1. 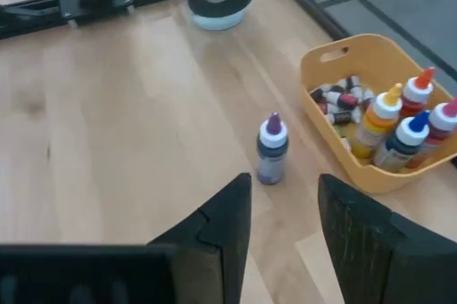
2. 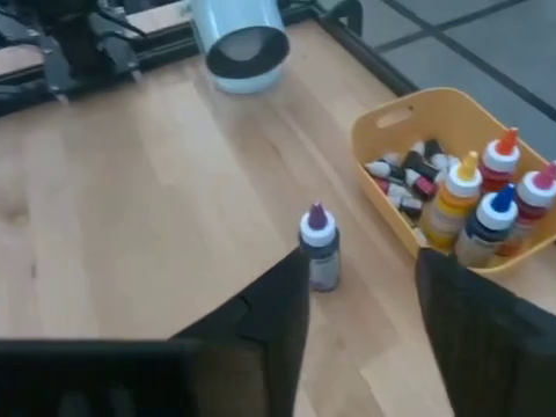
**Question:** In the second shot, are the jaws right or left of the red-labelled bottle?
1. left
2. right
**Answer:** 1

